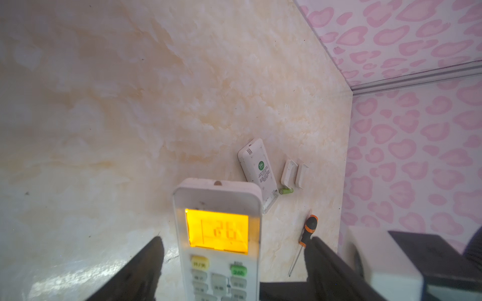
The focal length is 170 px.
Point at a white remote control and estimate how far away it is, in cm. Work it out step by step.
Location: (217, 235)
Opposite edges: (177, 239), (260, 239)
Span in pixels = 260 - 177 = 83 px
Real span ~ 5.2 cm
Depth = focal length * real span / span in pixels = 170 * 5.2 / 83 = 10.7 cm
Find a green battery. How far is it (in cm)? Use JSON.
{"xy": [286, 191], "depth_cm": 36.5}
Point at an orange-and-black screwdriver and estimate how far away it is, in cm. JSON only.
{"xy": [310, 226], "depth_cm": 42.8}
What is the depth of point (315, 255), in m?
0.08
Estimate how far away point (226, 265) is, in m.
0.11
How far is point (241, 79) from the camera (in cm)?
27.4
